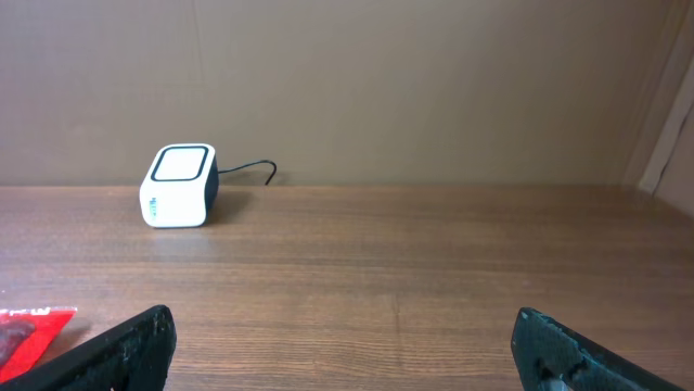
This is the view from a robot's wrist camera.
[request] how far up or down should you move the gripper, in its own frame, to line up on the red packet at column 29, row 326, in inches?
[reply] It's 6.2 in down in the gripper's frame.
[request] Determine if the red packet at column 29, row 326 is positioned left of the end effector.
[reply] Yes
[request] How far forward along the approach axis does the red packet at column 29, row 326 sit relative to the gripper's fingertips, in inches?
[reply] 6.1 in or so.
